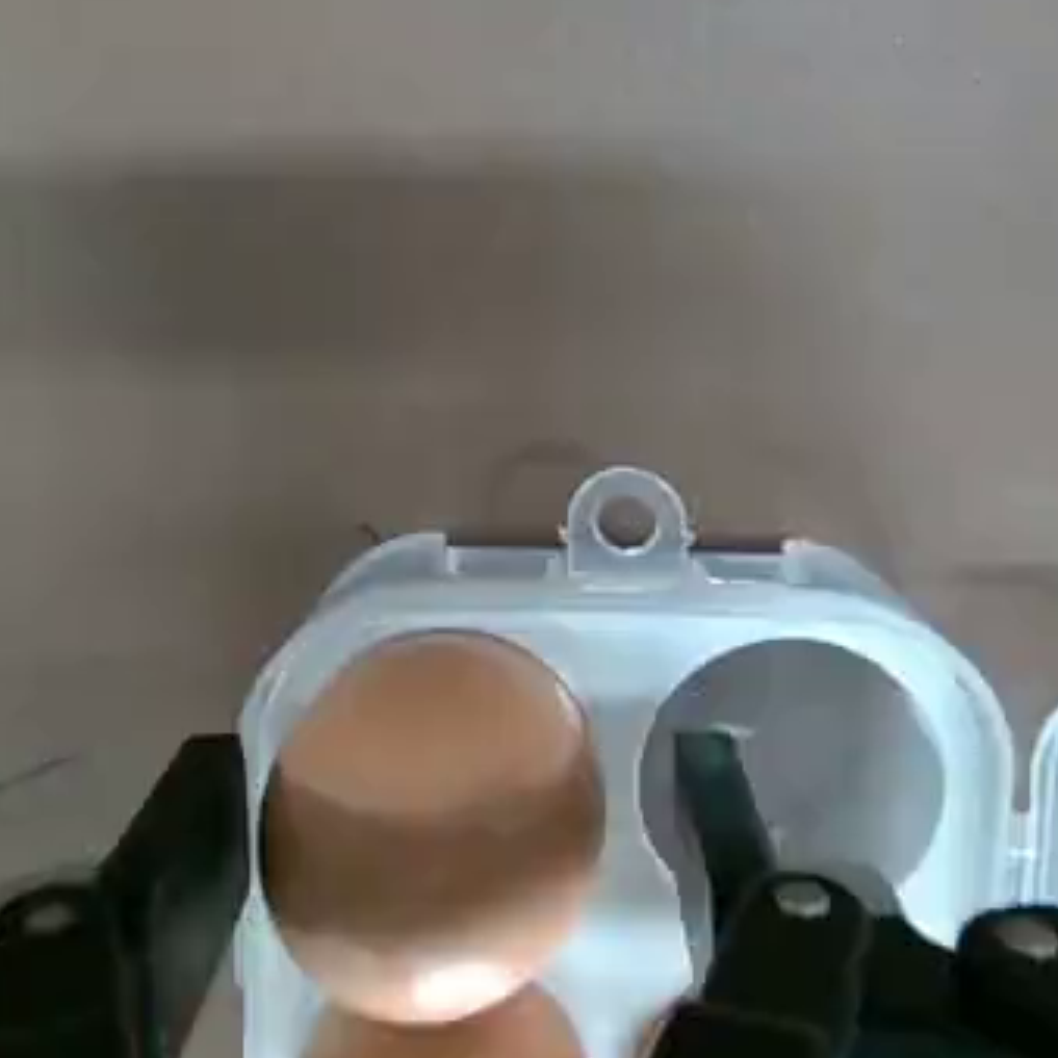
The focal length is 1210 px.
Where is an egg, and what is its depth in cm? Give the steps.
Position in the image: (438, 800)
Opposite edges: (432, 635), (432, 1022)
Span in pixels = 1022 − 635 = 387 px
Real span ≈ 4.3 cm
Depth = focal length × real span / span in pixels = 1210 × 4.3 / 387 = 13.4 cm
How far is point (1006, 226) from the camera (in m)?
0.179
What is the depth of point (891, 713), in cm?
16.3
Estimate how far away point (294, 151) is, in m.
0.180
